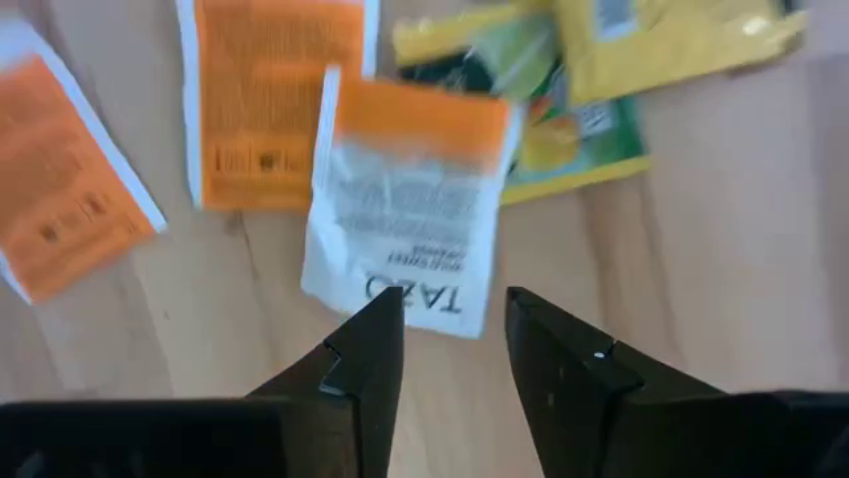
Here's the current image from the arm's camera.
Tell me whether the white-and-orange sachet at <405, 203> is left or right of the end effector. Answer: Left.
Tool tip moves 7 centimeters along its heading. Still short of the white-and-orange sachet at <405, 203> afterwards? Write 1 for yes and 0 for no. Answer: 0
